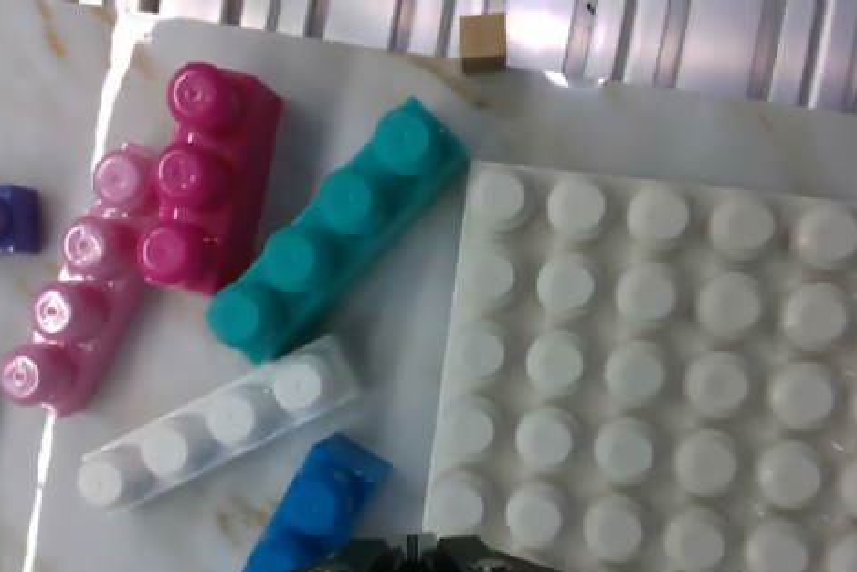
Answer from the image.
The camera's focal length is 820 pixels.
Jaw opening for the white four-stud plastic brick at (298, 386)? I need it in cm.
2.9 centimetres
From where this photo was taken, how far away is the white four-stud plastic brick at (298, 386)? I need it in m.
0.343 metres
